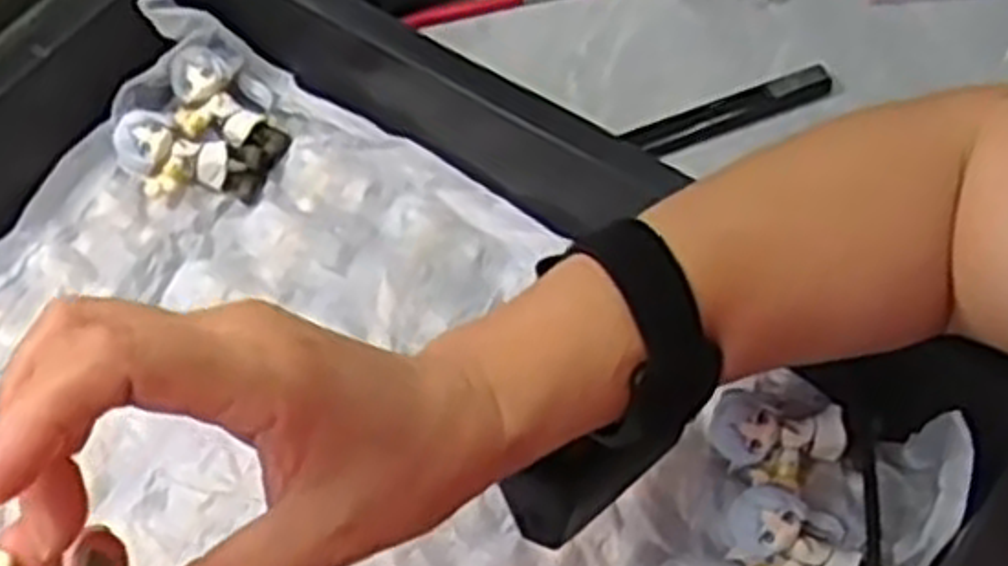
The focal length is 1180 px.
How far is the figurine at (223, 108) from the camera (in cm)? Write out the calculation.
Endpoints: (199, 45), (273, 155)
True span ≈ 6.2 cm
Span in pixels = sqrt((273 - 199)^2 + (155 - 45)^2) = 133 px
Depth = focal length * true span / span in pixels = 1180 * 6.2 / 133 = 55.0 cm
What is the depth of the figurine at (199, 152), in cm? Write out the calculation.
Endpoints: (113, 145), (286, 145)
True span ≈ 7.9 cm
Span in pixels = 286 - 113 = 173 px
Depth = focal length * true span / span in pixels = 1180 * 7.9 / 173 = 53.9 cm
